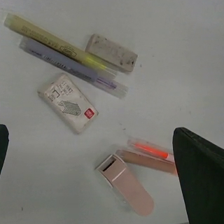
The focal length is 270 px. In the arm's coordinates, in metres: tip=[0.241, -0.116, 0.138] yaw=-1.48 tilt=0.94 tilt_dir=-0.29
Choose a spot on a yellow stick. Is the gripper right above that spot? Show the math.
Yellow stick: pixel (43, 37)
Spot straight below the gripper: (35, 113)
Offset right in the picture ≈ 0.006 m
Offset up in the picture ≈ 0.071 m
Picture right, in the arm's axes = (cos(yaw), sin(yaw)) = (cos(-1.48), sin(-1.48)) = (0.091, -0.996)
Picture up, in the arm's axes = (-sin(yaw), cos(yaw)) = (0.996, 0.091)
Move = offset right × picture right + offset up × picture up = 0.006 × (0.091, -0.996) + 0.071 × (0.996, 0.091) = (0.071, 0.000) m
New position = tip + move = (0.241, -0.116) + (0.071, 0.000) = (0.312, -0.116) m
Length of the move = √(0.071² + 0.000²) = 0.071 m
Lined up (within 0.02 m)? 0.071 ≥ 0.02, so no
